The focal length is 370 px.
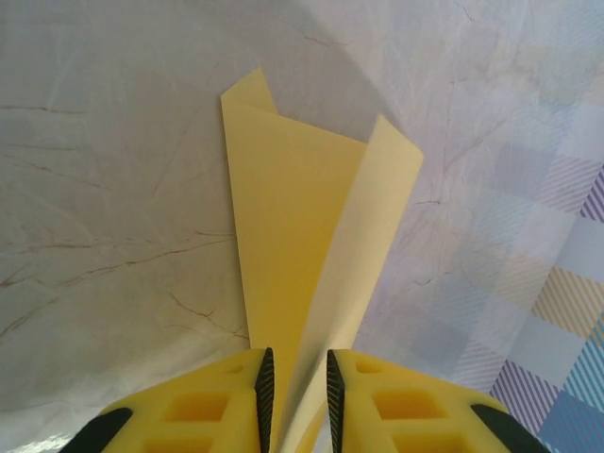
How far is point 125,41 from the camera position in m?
0.067

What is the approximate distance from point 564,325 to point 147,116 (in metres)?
0.703

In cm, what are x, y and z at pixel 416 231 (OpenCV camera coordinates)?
(5.9, 0.2, 18.1)

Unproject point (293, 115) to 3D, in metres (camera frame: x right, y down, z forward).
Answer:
(-0.001, -0.030, 0.100)

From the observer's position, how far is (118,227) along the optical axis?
0.079 metres

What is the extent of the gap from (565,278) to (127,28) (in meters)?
0.704

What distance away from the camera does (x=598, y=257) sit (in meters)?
0.563

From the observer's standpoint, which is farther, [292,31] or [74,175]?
[292,31]

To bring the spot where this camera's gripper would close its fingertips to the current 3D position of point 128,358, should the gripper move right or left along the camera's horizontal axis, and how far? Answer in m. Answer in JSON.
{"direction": "left", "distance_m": 0.043}

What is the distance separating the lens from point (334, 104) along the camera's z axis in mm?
110

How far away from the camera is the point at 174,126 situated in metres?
0.079

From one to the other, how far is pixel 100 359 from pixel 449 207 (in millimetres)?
174

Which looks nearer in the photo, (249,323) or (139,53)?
(139,53)

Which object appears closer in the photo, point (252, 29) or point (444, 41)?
point (252, 29)

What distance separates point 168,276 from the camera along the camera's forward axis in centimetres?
9.2

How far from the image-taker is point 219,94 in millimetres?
84

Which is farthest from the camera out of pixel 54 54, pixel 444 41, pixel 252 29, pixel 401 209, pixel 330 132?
pixel 401 209

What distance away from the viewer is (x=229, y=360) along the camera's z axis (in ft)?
0.267

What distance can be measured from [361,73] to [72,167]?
0.276ft

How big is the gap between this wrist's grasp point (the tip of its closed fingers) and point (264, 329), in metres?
0.033

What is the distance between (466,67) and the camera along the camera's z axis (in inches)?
6.11

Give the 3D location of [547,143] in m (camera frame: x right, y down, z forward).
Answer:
(0.195, -0.065, 0.284)

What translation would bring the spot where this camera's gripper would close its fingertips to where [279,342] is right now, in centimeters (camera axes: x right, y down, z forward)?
(-0.7, 0.5, 3.8)

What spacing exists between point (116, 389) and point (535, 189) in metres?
0.337

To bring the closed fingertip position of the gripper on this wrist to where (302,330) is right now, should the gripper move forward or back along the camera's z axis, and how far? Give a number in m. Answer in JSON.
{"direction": "forward", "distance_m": 0.045}

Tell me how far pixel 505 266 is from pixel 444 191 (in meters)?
0.199

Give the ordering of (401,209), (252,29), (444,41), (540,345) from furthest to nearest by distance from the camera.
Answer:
1. (540,345)
2. (401,209)
3. (444,41)
4. (252,29)
